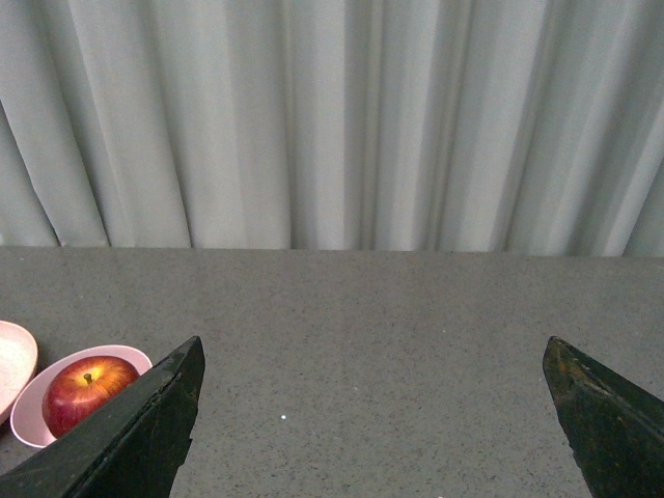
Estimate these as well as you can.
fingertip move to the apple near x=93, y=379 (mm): 215 left / 201 down / 175 forward
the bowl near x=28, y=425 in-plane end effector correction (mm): 291 left / 259 down
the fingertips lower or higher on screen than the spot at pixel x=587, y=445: higher
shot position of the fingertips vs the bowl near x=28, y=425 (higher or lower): higher
